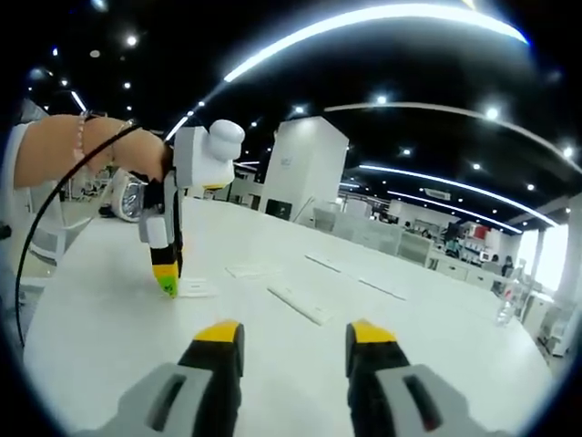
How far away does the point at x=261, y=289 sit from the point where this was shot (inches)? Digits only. 11.0
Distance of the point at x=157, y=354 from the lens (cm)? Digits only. 9.9
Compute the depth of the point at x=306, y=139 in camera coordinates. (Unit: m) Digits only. 3.047
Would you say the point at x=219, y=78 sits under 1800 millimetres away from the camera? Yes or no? no
